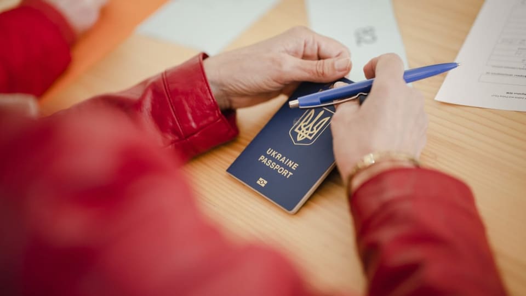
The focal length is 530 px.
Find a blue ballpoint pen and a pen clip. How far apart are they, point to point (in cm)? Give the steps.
Blue ballpoint pen: pixel (364, 87), depth ≈ 43.1 cm
Pen clip: pixel (341, 101), depth ≈ 44.0 cm
Difference across the image ≈ 2.1 cm
Depth difference = 44.0 - 43.1 = 0.9 cm
Total distance = sqrt(difference across the image^2 + depth difference^2) = sqrt(2.1^2 + 0.9^2) = 2.3 cm
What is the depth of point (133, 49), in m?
0.631
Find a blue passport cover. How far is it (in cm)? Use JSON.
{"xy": [289, 153], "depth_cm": 45.3}
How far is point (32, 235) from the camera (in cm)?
25.0
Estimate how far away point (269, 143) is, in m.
0.467
